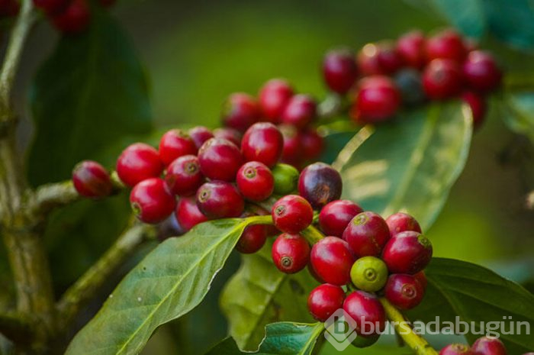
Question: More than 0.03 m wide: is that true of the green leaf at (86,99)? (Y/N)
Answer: Y

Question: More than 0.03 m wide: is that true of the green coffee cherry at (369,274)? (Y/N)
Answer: N

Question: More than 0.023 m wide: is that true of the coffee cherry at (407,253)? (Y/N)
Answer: N

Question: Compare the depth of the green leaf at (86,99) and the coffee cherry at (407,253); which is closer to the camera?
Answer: That's the coffee cherry.

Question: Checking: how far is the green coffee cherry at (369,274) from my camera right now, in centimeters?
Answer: About 35 cm.

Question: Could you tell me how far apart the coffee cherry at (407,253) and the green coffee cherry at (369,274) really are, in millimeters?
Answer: It comes to 12 mm.

